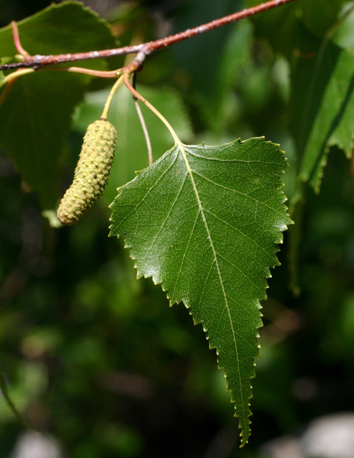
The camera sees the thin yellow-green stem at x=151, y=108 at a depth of 130 mm.
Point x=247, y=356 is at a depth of 119 mm.
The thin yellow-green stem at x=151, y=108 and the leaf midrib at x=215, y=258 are 32 mm apart.
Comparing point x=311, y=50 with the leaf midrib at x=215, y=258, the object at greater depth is point x=311, y=50.
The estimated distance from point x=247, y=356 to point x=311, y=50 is 79 mm.
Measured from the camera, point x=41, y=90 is 157 mm away.
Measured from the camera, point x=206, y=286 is 121 mm away.
